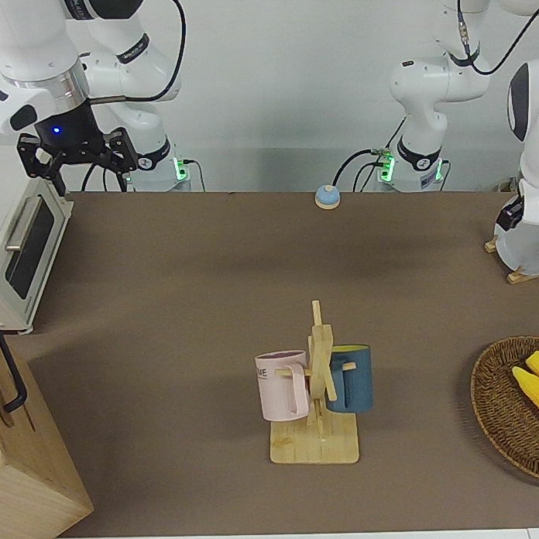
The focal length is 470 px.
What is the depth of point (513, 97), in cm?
67.7
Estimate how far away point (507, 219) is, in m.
0.842
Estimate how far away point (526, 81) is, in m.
0.662
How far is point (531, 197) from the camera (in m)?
0.734
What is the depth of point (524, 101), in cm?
66.3
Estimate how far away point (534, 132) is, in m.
0.637
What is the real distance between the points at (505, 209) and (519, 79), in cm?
23.6
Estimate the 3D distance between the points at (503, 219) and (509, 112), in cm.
20.5
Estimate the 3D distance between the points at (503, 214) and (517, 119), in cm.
20.8
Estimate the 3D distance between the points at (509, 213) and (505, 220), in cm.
2.3
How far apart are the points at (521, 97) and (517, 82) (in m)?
0.026
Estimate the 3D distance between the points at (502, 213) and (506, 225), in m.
0.032
